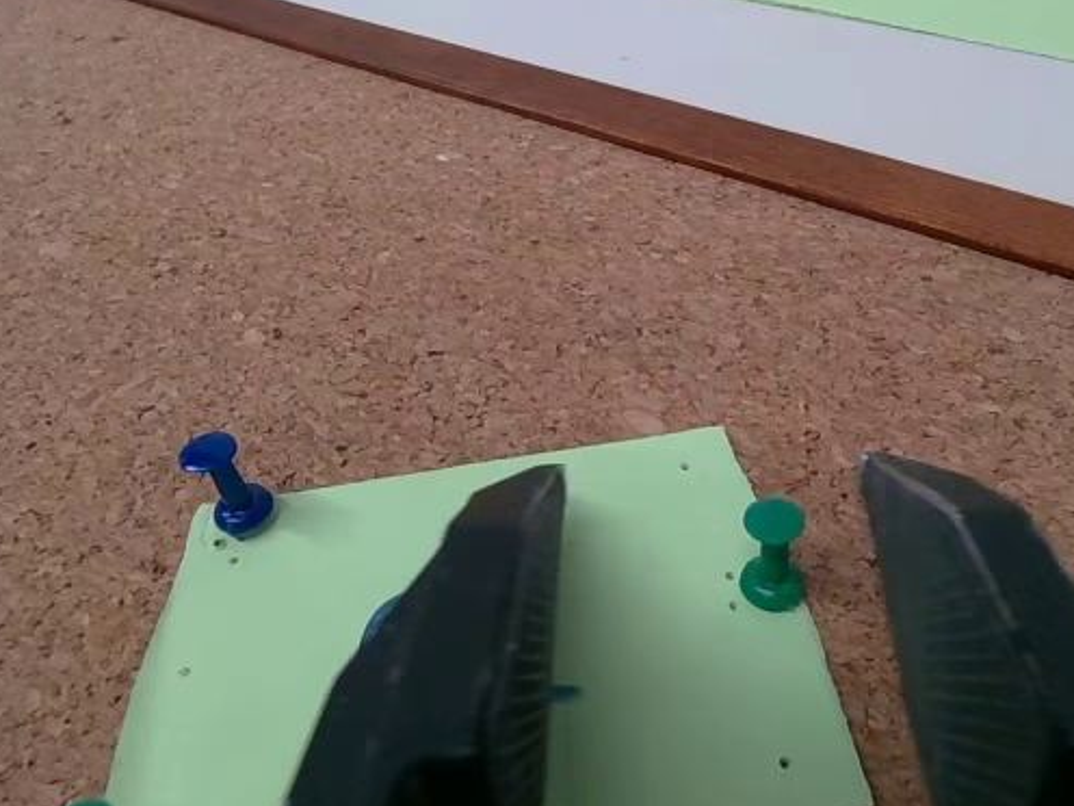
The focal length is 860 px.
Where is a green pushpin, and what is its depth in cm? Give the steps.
Location: (769, 581)
Edge pixels: (773, 499), (773, 609)
Apparent size = 609 - 499 = 110 px
Physical size: about 1.3 cm
Distance = focal length * physical size / apparent size = 860 * 1.3 / 110 = 10.2 cm
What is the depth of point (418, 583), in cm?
7.5
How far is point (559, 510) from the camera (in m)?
0.104
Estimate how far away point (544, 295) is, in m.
0.144
